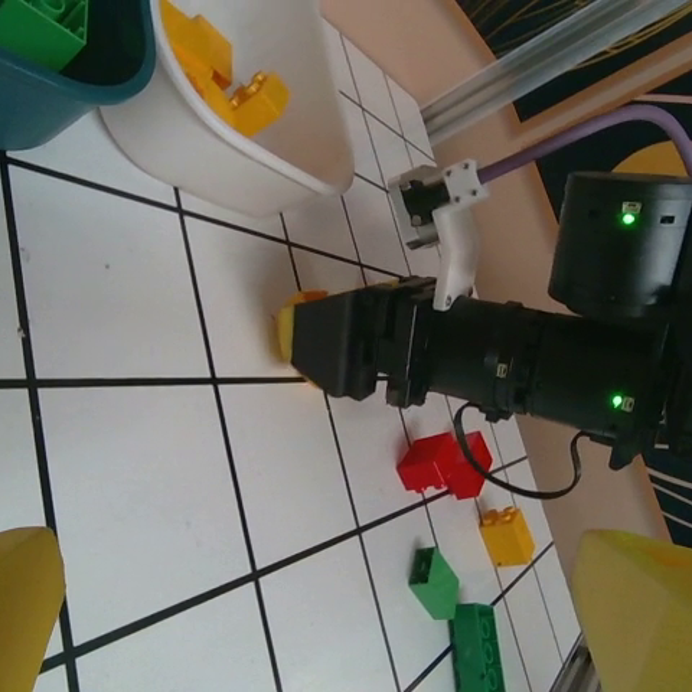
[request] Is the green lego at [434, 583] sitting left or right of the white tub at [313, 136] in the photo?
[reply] right
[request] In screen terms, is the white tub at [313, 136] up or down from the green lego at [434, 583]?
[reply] up
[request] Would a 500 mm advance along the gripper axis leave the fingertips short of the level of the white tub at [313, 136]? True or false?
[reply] false
